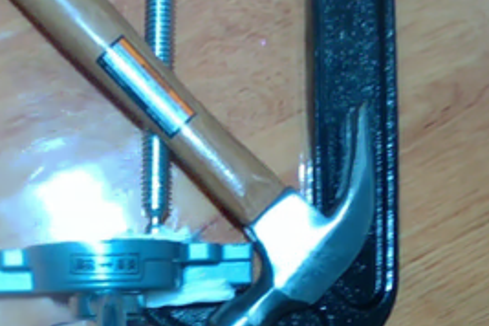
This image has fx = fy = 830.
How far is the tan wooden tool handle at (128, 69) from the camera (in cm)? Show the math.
Real size ≈ 2.8 cm
Edge pixels: (108, 90), (148, 50)
Size in the image = √((148 - 108)² + (90 - 50)²) = 57 px
Distance = focal length × real size / size in the image = 830 × 2.8 / 57 = 40.8 cm
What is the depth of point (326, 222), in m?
0.406
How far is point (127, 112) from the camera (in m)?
0.455
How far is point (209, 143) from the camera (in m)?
0.413
